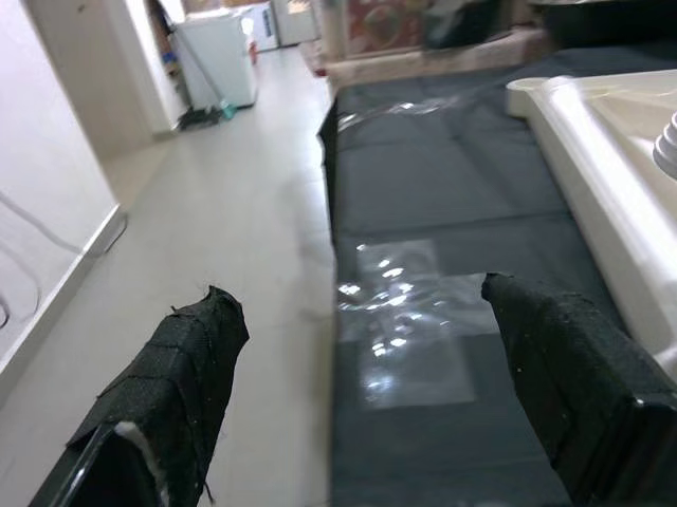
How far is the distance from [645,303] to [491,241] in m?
0.108

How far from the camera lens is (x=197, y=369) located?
76mm

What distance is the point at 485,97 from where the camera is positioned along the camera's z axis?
1.902 feet

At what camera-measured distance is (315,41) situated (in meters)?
1.102

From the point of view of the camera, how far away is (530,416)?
84mm

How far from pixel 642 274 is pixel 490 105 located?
1.268 ft

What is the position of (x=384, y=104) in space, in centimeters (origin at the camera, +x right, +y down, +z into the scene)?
(6.3, -21.4, 61.9)

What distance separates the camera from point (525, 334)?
86 millimetres

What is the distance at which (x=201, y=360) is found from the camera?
78 mm

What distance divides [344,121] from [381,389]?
1.450ft

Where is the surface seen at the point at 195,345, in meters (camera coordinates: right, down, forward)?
(-0.026, 0.017, 0.077)

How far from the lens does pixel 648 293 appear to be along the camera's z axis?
216mm

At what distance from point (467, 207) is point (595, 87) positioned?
0.820 feet

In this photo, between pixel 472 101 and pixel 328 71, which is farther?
pixel 328 71

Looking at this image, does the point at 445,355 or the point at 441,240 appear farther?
the point at 441,240

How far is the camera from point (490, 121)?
1.647 ft

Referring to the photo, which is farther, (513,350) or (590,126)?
(590,126)
